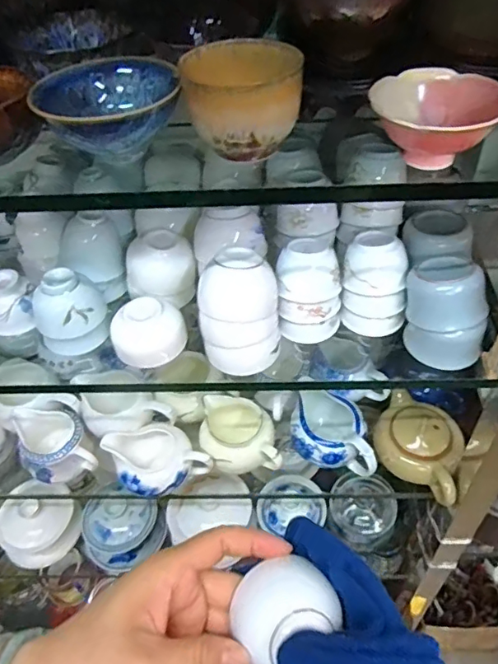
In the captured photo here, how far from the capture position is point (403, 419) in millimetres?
567

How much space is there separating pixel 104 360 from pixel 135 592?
36.8cm

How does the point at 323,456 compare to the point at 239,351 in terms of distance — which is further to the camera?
the point at 323,456

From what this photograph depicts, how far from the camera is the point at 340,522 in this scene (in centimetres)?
69.9

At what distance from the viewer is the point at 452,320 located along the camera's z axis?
0.396m

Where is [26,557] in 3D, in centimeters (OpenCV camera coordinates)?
(-27.2, 27.5, 66.0)

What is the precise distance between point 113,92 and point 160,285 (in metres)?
0.172

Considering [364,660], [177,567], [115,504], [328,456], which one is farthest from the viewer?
[115,504]

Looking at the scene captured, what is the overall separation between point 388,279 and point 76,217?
0.899 feet

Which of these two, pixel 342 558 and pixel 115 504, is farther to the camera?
pixel 115 504

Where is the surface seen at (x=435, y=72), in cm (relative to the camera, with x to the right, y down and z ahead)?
(10.9, -15.2, 29.6)

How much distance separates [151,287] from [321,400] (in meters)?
0.254

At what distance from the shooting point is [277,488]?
672 millimetres

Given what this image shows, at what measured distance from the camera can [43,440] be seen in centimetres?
61.4

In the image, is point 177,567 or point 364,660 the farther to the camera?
point 177,567

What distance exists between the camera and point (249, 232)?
0.439 meters

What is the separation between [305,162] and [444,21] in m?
0.181

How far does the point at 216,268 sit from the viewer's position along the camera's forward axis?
396 mm

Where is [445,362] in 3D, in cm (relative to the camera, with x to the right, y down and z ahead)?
(16.0, 2.5, 42.0)

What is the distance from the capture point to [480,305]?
38.7 centimetres

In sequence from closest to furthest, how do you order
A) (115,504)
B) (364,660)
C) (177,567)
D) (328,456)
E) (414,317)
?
(364,660)
(177,567)
(414,317)
(328,456)
(115,504)

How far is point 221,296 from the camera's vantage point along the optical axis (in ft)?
1.336

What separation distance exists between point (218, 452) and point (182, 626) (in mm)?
254
